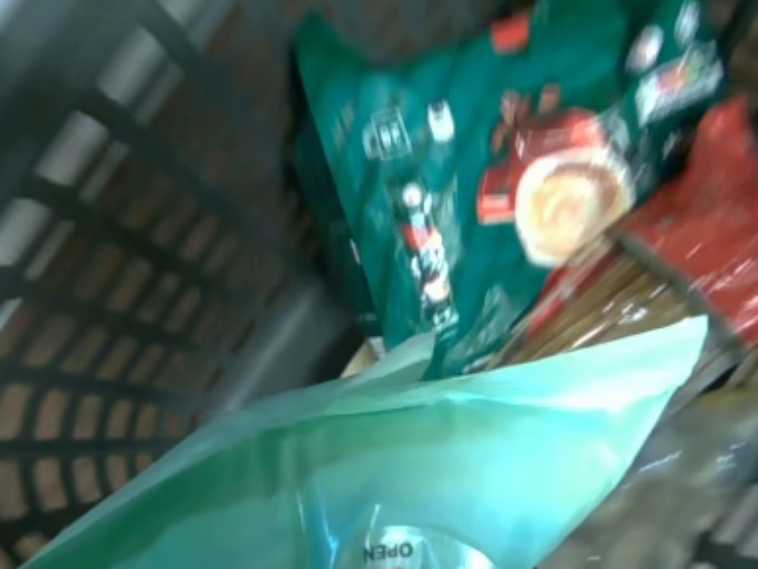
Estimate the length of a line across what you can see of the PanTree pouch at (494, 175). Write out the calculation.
True size ~ 16.4 cm
Edges: (313, 207), (677, 143)
Apparent size = sqrt((677 - 313)**2 + (207 - 143)**2) = 370 px
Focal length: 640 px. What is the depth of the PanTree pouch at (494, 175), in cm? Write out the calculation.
Distance from the camera = focal length * true size / apparent size = 640 * 16.4 / 370 = 28.4 cm
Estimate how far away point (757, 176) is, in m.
0.266
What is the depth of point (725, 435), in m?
0.255
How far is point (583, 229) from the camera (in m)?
0.280
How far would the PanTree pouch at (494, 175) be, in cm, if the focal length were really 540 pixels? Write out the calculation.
Distance from the camera = focal length * true size / apparent size = 540 * 16.4 / 370 = 23.9 cm
